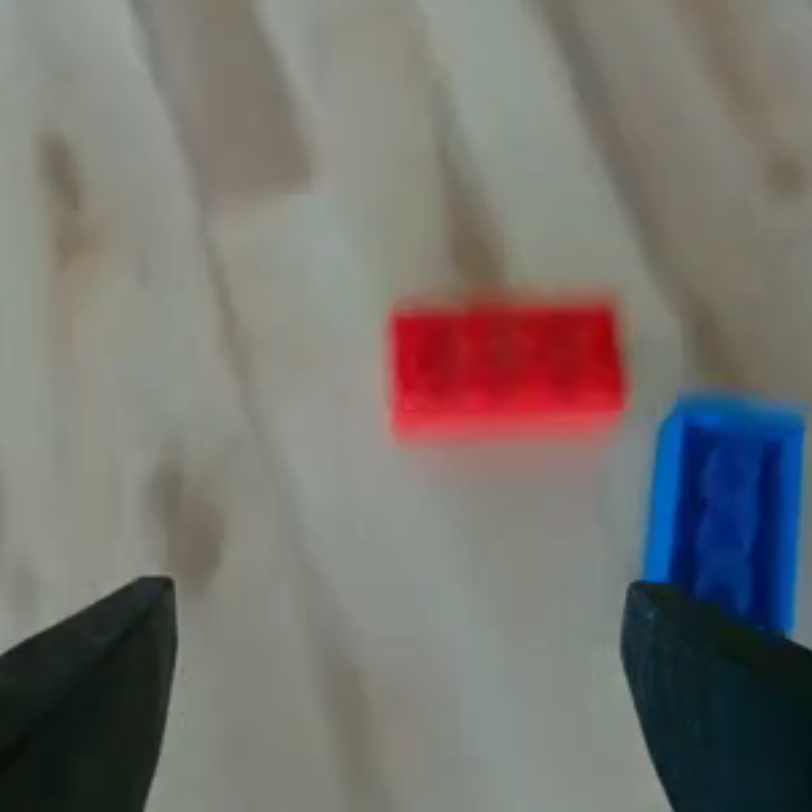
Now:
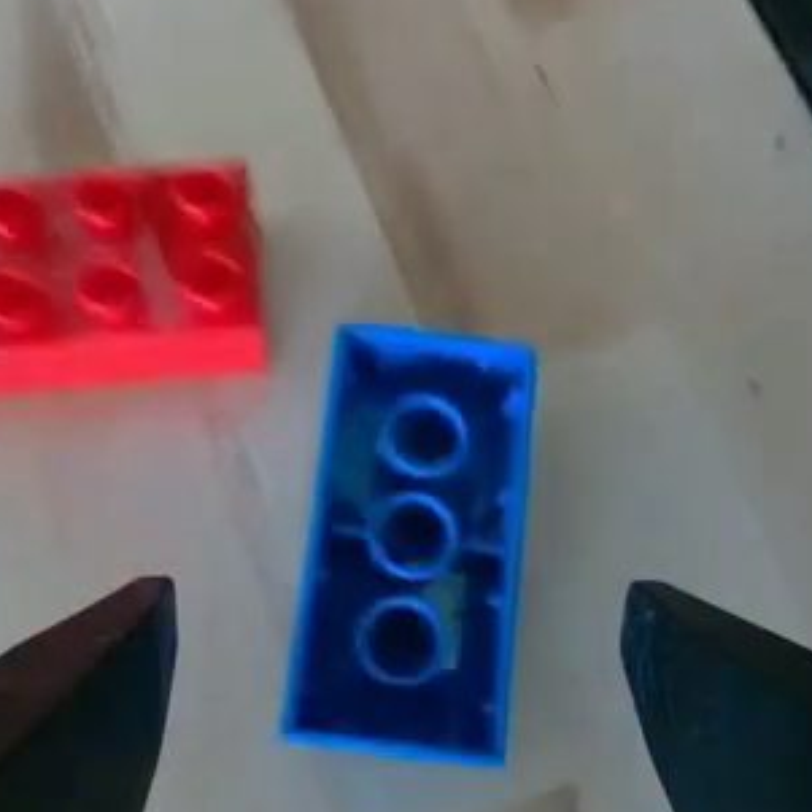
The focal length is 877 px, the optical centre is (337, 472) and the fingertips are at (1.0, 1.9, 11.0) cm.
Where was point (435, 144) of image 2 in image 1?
[716, 278]
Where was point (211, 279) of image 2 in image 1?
[595, 379]
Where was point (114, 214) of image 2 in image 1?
[535, 337]
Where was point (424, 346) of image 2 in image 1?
[731, 425]
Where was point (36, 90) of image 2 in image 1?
[453, 234]
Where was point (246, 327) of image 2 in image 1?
[618, 407]
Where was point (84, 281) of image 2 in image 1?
[520, 377]
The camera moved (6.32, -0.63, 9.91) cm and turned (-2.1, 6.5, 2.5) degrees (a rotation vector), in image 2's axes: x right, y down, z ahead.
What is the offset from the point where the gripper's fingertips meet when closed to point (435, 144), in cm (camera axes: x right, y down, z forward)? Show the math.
Same point in image 1: (716, 278)
Lens distortion: small
Without the rotation = (716, 278) rotated by (2.1, -6.5, -2.5) degrees = (597, 239)
Parallax in x = 597 - 435 = 162 px
Pixels from centre = 597 - 337 = 260 px
Depth = (focal length × move right - pixels from centre × move ahead) / parallax = (877 × 6.32 - 260 × 9.91) / 162 = (5542.64 - 2576.6) / 162 = 2966.04 / 162 = 18.3 cm
Right of the camera = (x - centre x) × depth / focal length = (435 - 337) × 18.3 / 877 = 2.0 cm
Down from the camera = (y - centre y) × depth / focal length = (144 - 472) × 18.3 / 877 = -6.8 cm
From the fingertips = (right, down, depth) - fingertips = (2.0, -6.8, 18.3) - (1.0, 1.9, 11.0) = (1.0, -8.7, 7.3) cm
Between the fingers? no
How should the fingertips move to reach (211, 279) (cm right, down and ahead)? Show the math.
Same point in image 1: (595, 379)
Lens distortion: small
Without the rotation = (595, 379) rotated by (2.1, -6.5, -2.5) degrees = (486, 340)
Parallax in x = 486 - 211 = 275 px
Pixels from centre = 486 - 337 = 149 px
Depth = (focal length × move right - pixels from centre × move ahead) / parallax = (877 × 6.32 - 149 × 9.91) / 275 = (5542.64 - 1476.59) / 275 = 4066.05 / 275 = 14.8 cm
Right of the camera = (x - centre x) × depth / focal length = (211 - 337) × 14.8 / 877 = -2.1 cm
Down from the camera = (y - centre y) × depth / focal length = (279 - 472) × 14.8 / 877 = -3.3 cm
From the fingertips = (right, down, depth) - fingertips = (-2.1, -3.3, 14.8) - (1.0, 1.9, 11.0) = (-3.1, -5.2, 3.8) cm
Between the fingers? no
